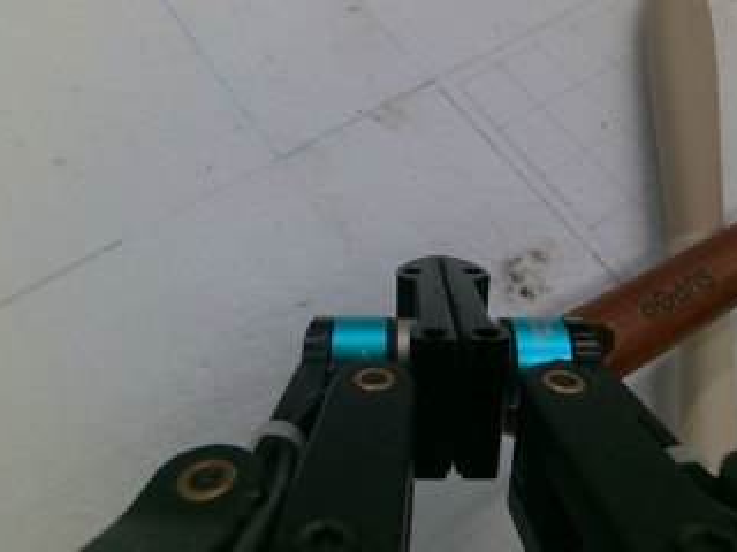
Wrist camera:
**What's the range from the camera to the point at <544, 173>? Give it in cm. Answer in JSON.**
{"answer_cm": 16.8}

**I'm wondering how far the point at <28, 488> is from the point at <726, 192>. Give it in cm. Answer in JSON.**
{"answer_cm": 22.9}

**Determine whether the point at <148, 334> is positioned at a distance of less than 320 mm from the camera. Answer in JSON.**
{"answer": true}

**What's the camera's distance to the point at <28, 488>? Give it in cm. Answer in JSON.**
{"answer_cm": 13.1}

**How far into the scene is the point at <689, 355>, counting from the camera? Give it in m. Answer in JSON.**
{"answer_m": 0.134}

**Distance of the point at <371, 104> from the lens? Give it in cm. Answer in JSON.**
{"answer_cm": 18.0}

